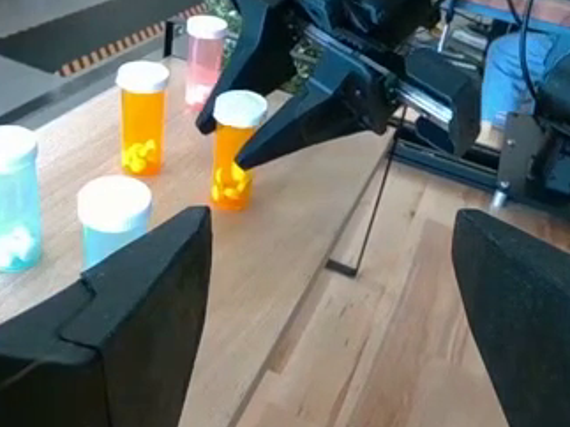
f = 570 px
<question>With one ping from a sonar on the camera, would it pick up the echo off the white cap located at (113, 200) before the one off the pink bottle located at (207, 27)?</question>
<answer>yes</answer>
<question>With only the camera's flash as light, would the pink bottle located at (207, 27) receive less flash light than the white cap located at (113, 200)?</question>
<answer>yes</answer>
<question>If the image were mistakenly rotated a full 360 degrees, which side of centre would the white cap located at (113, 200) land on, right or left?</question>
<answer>left</answer>
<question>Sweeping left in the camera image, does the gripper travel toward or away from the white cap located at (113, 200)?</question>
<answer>toward</answer>
